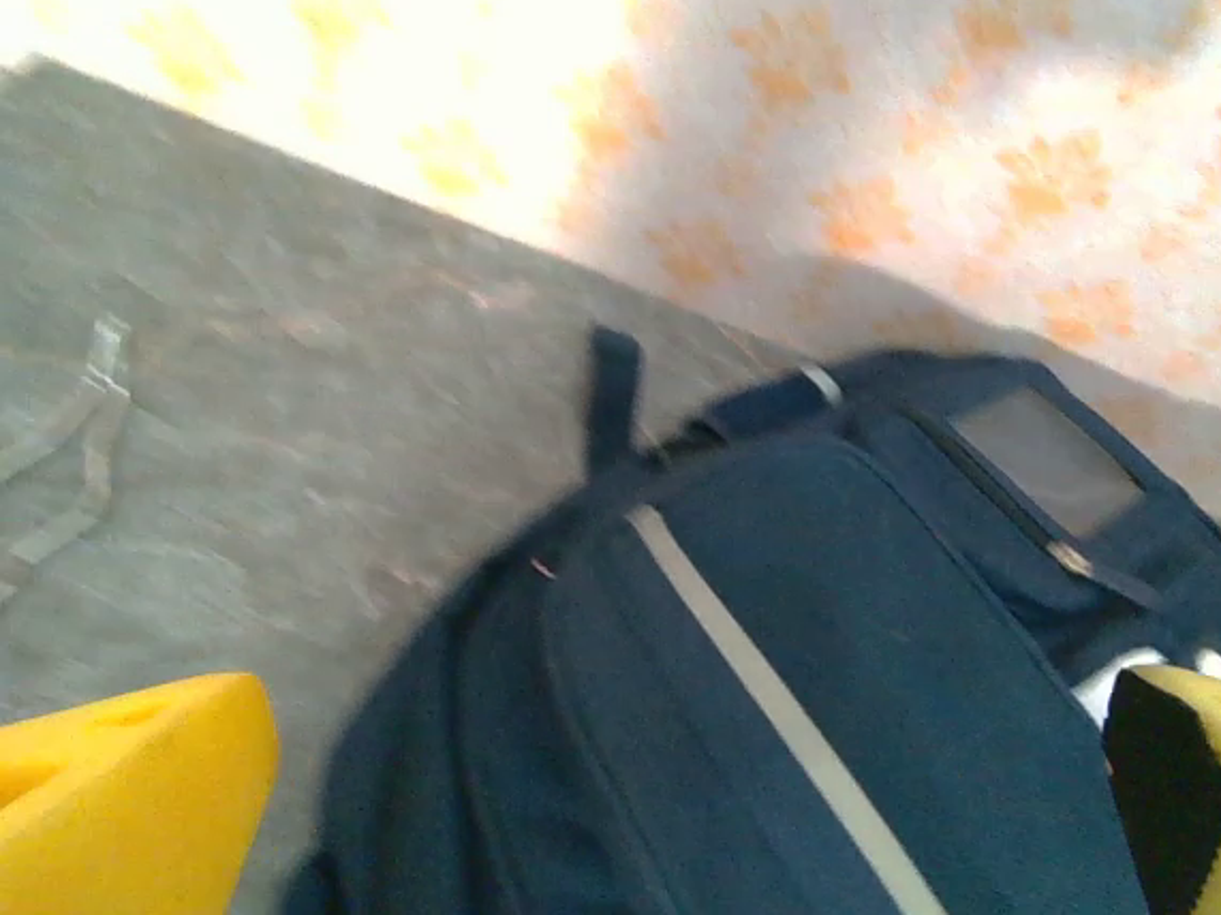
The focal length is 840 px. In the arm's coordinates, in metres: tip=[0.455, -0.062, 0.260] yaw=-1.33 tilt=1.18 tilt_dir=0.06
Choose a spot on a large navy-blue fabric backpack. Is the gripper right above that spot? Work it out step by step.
Large navy-blue fabric backpack: at (785, 670)
Where the gripper would land: below the picture
Gap right in the picture: about 0.088 m
Gap up in the picture: about 0.067 m
Picture right, in the arm's axes = (cos(yaw), sin(yaw)) = (cos(-1.33), sin(-1.33)) = (0.238, -0.971)
Picture up, in the arm's axes = (-sin(yaw), cos(yaw)) = (0.971, 0.238)
Move = gap right * picture right + gap up * picture up = 0.088 * (0.238, -0.971) + 0.067 * (0.971, 0.238) = (0.086, -0.070) m
Goal = tip + move = (0.455, -0.062) + (0.086, -0.070) = (0.541, -0.132) m
Length of the move = sqrt(0.086^2 + (-0.070)^2) = 0.111 m
Lined up (within 0.02 m)? 0.111 >= 0.02, so no
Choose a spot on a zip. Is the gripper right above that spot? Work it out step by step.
Zip: at (1072, 561)
Where the gripper would land: below the picture
Gap right in the picture: about 0.227 m
Gap up in the picture: about 0.135 m
Picture right, in the arm's axes = (cos(yaw), sin(yaw)) = (cos(-1.33), sin(-1.33)) = (0.238, -0.971)
Picture up, in the arm's axes = (-sin(yaw), cos(yaw)) = (0.971, 0.238)
Move = gap right * picture right + gap up * picture up = 0.227 * (0.238, -0.971) + 0.135 * (0.971, 0.238) = (0.185, -0.188) m
Goal = tip + move = (0.455, -0.062) + (0.185, -0.188) = (0.640, -0.250) m
Length of the move = sqrt(0.185^2 + (-0.188)^2) = 0.264 m
Lined up (within 0.02 m)? 0.264 >= 0.02, so no
